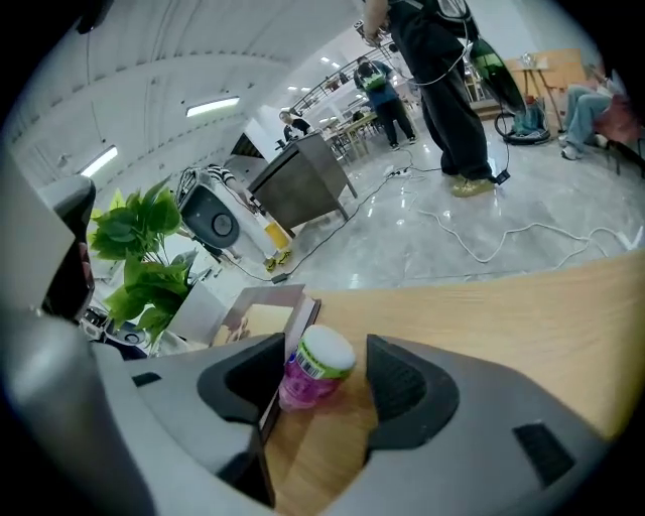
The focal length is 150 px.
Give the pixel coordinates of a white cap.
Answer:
[329,349]

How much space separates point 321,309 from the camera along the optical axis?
153 millimetres

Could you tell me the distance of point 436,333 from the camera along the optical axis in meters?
0.082

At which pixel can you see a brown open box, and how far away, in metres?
(264, 311), 0.157 metres

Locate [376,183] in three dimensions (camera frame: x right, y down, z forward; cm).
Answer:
(56.5, -82.7, 151.0)

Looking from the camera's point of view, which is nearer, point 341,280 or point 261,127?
point 341,280

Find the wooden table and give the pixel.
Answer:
(504, 324)

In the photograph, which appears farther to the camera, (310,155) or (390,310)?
(310,155)

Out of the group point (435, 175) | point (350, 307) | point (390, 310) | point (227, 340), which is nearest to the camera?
point (390, 310)

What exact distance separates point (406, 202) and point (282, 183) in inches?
40.32

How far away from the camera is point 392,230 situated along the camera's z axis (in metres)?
0.886

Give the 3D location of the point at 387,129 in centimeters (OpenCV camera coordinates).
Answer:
(105.5, -218.6, 198.1)

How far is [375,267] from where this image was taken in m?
0.779

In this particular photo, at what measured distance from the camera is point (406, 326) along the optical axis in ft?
0.322

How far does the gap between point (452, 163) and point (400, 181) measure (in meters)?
0.546

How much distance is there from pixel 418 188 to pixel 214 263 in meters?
5.986

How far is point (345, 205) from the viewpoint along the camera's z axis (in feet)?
5.136

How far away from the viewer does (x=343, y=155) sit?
3.305 meters

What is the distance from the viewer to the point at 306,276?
3.584 feet

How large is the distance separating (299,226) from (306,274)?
1.021 m
